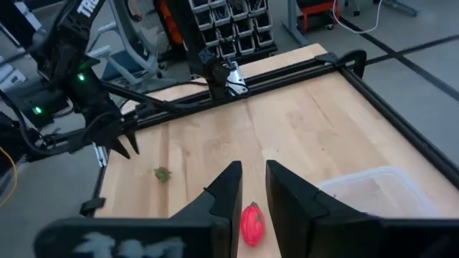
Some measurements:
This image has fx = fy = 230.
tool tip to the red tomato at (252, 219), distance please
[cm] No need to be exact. 33 centimetres.
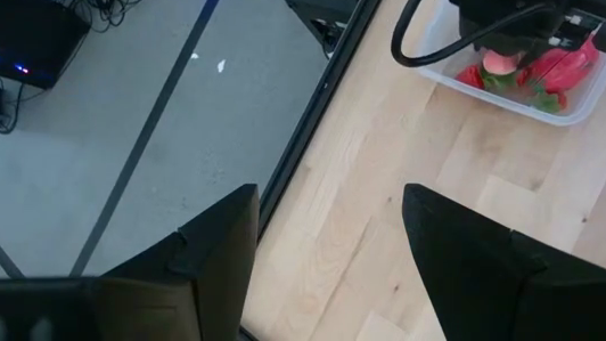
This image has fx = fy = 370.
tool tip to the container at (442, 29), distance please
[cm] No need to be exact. 37 centimetres.
